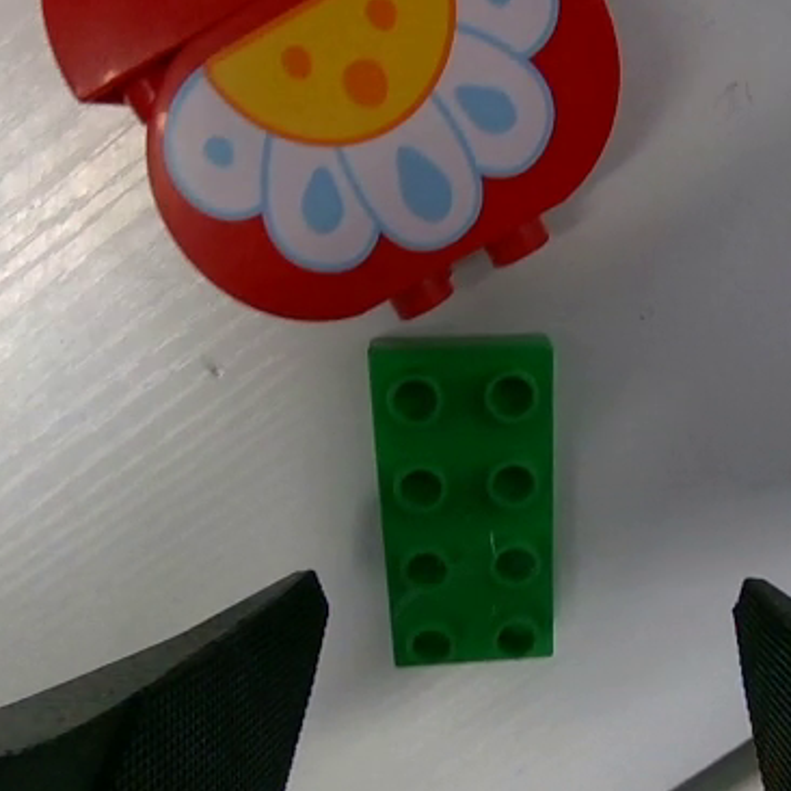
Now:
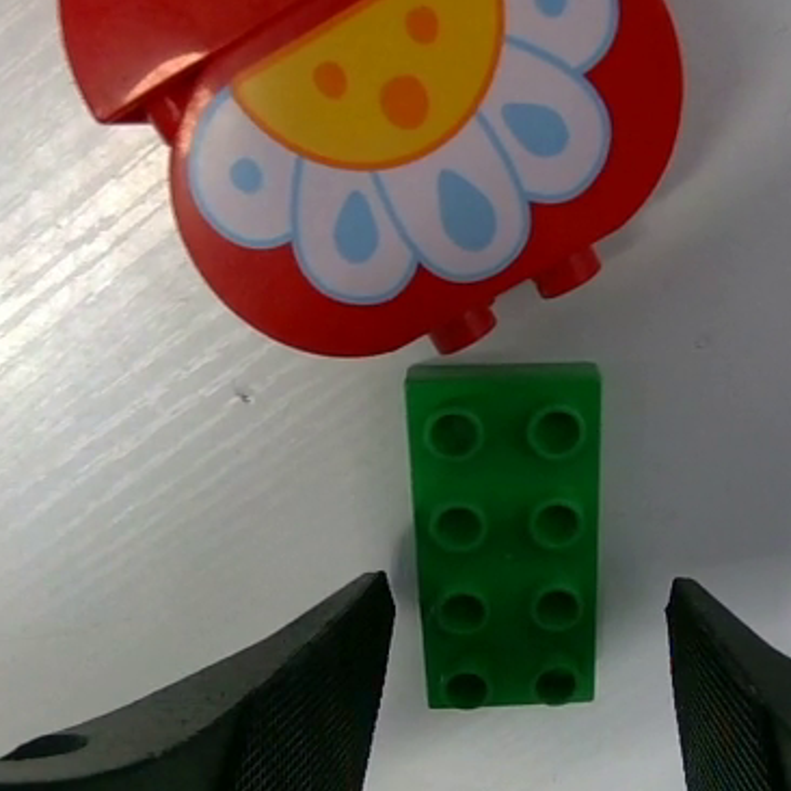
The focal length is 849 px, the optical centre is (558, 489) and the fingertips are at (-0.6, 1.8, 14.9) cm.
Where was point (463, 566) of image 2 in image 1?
[426, 526]
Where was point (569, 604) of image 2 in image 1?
[526, 561]
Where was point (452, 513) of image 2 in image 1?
[415, 476]
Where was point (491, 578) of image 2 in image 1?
[452, 537]
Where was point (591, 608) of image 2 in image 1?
[547, 564]
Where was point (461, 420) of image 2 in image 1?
[421, 386]
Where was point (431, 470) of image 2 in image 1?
[393, 434]
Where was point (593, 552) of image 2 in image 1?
[548, 511]
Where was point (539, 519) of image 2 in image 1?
[496, 480]
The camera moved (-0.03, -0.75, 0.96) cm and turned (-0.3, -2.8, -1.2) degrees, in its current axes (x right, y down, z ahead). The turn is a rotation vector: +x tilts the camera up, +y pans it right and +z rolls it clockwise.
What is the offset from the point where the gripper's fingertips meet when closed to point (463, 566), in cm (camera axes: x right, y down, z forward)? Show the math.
Same point in image 1: (426, 526)
Lens distortion: small
Without the rotation = (426, 526) rotated by (0.3, 2.8, 1.2) degrees = (468, 519)
Shift in y = 519 - 566 = -47 px
Pixels from centre = 519 - 489 = 30 px
Depth = (focal length * move down - pixels from centre * move ahead) / shift = (849 * (-0.75) - 30 * 0.96) / (-47) = (-636.75 - 28.8) / (-47) = -665.55 / (-47) = 14.2 cm
Right of the camera = (x - centre x) * depth / focal length = (463 - 558) * 14.2 / 849 = -1.6 cm
Down from the camera = (y - centre y) * depth / focal length = (566 - 489) * 14.2 / 849 = 1.3 cm
From the fingertips = (right, down, depth) - fingertips = (-1.6, 1.3, 14.2) - (-0.6, 1.8, 14.9) = (-1.0, -0.5, -0.7) cm
Would the fingertips close on that exact spot? yes
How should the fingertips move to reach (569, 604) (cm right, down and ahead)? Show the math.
Same point in image 1: (526, 561)
Lens distortion: small
Without the rotation = (526, 561) rotated by (0.3, 2.8, 1.2) degrees = (566, 556)
Shift in y = 556 - 604 = -48 px
Pixels from centre = 556 - 489 = 67 px
Depth = (focal length * move down - pixels from centre * move ahead) / shift = (849 * (-0.75) - 67 * 0.96) / (-48) = (-636.75 - 64.32) / (-48) = -701.07 / (-48) = 14.6 cm
Right of the camera = (x - centre x) * depth / focal length = (569 - 558) * 14.6 / 849 = 0.2 cm
Down from the camera = (y - centre y) * depth / focal length = (604 - 489) * 14.6 / 849 = 2.0 cm
From the fingertips = (right, down, depth) - fingertips = (0.2, 2.0, 14.6) - (-0.6, 1.8, 14.9) = (0.8, 0.2, -0.3) cm
Would the fingertips close on that exact spot? yes
